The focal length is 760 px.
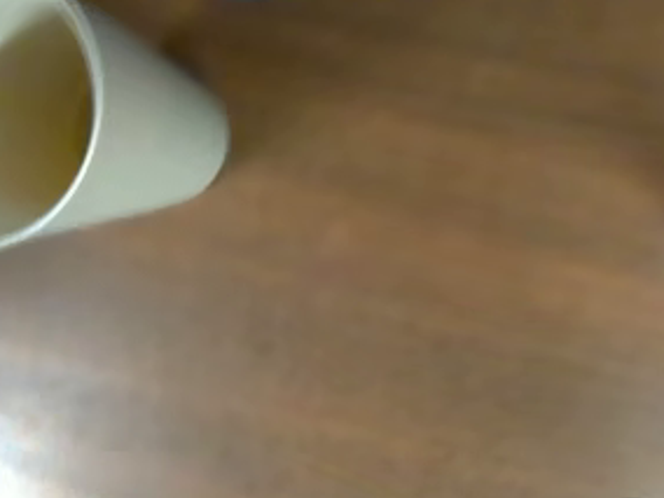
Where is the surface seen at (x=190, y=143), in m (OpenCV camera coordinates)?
(-0.057, -0.043, 0.316)

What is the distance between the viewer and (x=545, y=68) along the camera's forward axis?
35.6 centimetres

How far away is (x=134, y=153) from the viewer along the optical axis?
25.4cm

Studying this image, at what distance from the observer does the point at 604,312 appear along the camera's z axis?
361 millimetres

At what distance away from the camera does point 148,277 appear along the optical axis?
1.312ft

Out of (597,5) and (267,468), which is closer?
(597,5)

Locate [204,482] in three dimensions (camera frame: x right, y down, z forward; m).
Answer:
(-0.067, 0.125, 0.406)

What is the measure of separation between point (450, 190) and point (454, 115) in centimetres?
3.6

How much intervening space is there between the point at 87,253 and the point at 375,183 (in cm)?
15.5

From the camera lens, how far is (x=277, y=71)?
37.8 centimetres

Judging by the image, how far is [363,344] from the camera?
0.383 m

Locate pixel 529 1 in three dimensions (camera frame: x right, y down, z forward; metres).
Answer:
(0.093, -0.116, 0.355)

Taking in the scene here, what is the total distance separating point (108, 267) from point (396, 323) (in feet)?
0.501

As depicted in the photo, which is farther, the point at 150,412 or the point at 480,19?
the point at 150,412

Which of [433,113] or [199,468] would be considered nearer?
[433,113]

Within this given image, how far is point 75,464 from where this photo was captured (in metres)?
0.418

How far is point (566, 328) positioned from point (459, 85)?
12.9cm

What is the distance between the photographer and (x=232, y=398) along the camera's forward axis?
0.399 metres

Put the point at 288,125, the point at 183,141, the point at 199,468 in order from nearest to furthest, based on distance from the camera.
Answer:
the point at 183,141 → the point at 288,125 → the point at 199,468

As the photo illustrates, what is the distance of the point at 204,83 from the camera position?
385mm

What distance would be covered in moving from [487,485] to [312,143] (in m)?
0.194

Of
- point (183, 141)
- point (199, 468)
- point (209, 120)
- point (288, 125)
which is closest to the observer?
point (183, 141)

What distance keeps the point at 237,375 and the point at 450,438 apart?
0.114 metres
